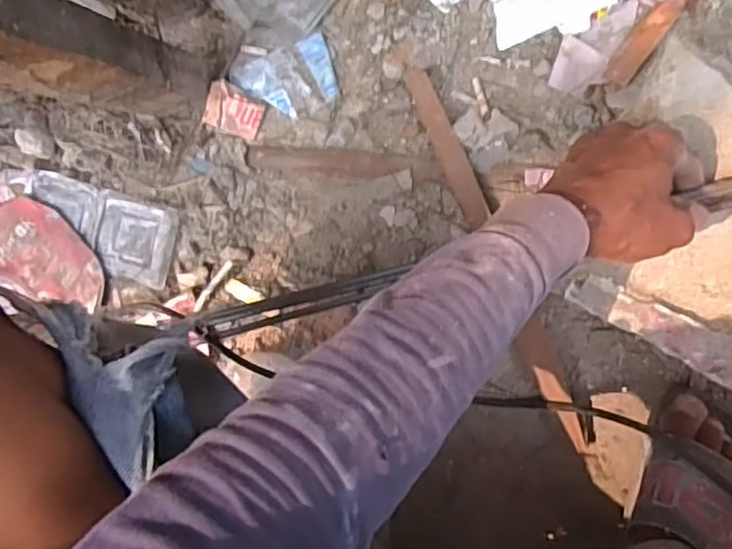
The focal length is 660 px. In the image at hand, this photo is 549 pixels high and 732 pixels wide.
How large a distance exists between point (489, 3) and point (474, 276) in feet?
1.143

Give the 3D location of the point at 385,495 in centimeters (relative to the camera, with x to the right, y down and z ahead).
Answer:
(1.0, 10.0, 31.2)

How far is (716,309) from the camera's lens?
1.571ft

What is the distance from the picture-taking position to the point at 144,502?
0.266 metres

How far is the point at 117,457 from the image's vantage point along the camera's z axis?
333 mm

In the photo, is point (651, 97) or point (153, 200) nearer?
point (651, 97)

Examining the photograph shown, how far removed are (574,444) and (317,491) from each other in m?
0.355

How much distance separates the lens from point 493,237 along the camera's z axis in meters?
0.363

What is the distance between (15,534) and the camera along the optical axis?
300 millimetres

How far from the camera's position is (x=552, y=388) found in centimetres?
57.7

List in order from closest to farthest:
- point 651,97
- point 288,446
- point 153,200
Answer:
1. point 288,446
2. point 651,97
3. point 153,200

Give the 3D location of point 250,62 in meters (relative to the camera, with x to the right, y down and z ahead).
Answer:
(-0.107, -0.197, 0.610)

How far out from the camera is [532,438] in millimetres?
600

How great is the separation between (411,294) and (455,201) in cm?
27.1

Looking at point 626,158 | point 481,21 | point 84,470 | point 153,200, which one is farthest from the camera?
point 153,200

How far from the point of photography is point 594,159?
0.402 meters

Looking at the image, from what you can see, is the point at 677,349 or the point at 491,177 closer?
the point at 677,349

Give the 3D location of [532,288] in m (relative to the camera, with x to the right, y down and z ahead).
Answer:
(0.089, 0.007, 0.352)

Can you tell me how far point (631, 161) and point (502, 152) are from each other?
0.666 ft

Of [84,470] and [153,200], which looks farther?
[153,200]

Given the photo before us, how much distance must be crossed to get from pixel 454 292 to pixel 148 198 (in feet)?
1.343

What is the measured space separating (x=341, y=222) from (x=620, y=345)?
0.276 m

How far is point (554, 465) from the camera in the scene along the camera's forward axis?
1.927 feet
